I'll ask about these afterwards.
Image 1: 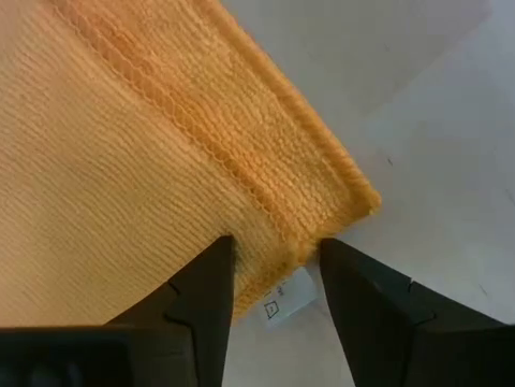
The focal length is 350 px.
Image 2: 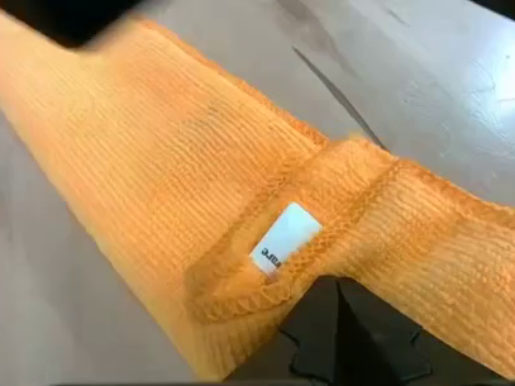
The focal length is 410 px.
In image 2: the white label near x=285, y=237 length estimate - 22 millimetres
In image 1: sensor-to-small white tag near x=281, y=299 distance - 115 millimetres
